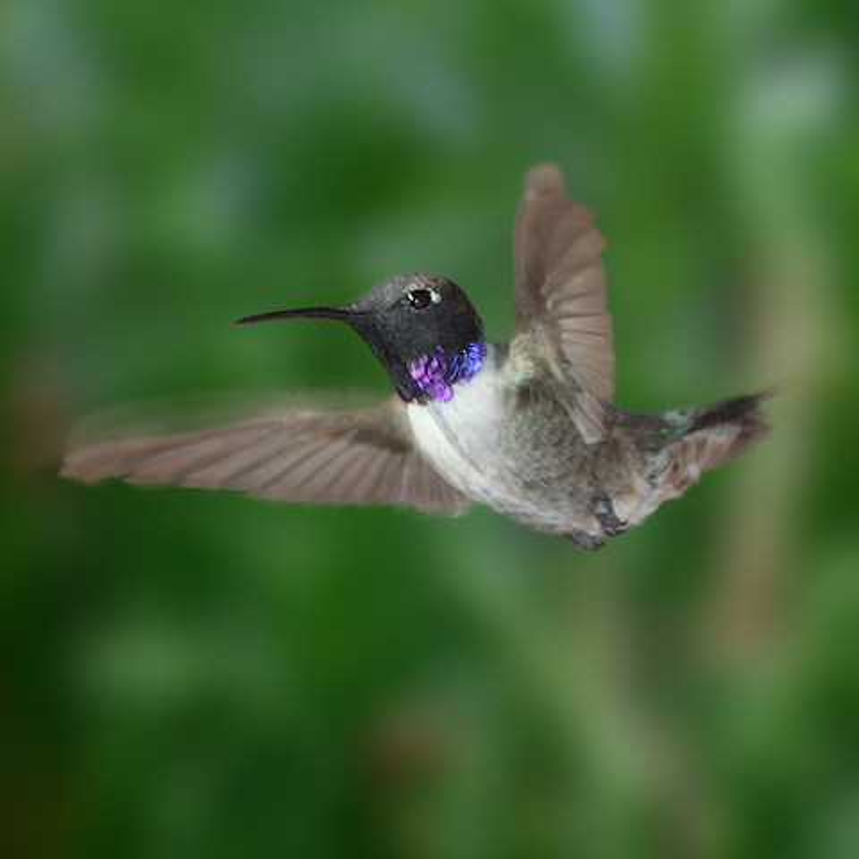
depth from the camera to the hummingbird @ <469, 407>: 9.4 inches
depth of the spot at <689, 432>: 10.6 inches
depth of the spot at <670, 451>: 10.6 inches
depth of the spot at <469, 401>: 9.4 inches
